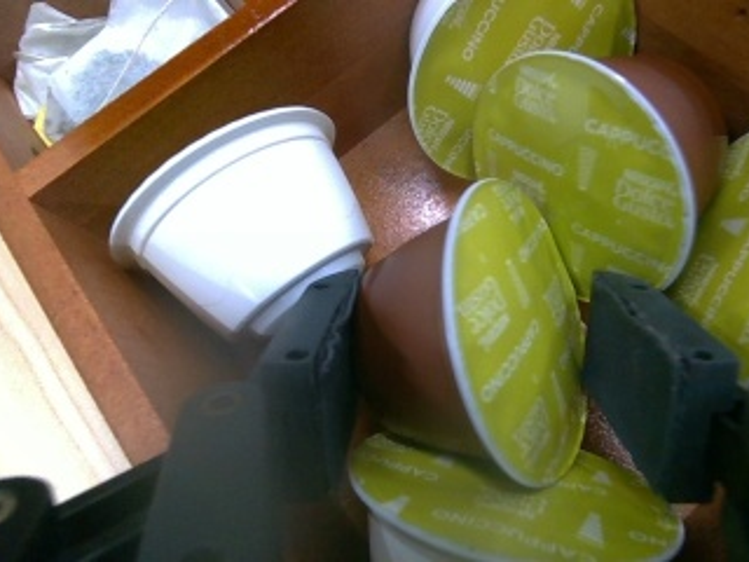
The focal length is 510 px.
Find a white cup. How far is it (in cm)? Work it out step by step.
Position in the image: (237, 216)
Edges: (168, 287), (334, 153)
Size in pixels = sqrt((334 - 168)**2 + (287 - 153)**2) = 213 px
Physical size ~ 4.2 cm
Depth = focal length * physical size / size in pixels = 510 * 4.2 / 213 = 10.1 cm
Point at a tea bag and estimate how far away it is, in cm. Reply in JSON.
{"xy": [111, 45], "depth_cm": 12.3}
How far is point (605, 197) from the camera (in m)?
0.101
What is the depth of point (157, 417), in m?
0.076
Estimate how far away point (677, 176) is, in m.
0.091
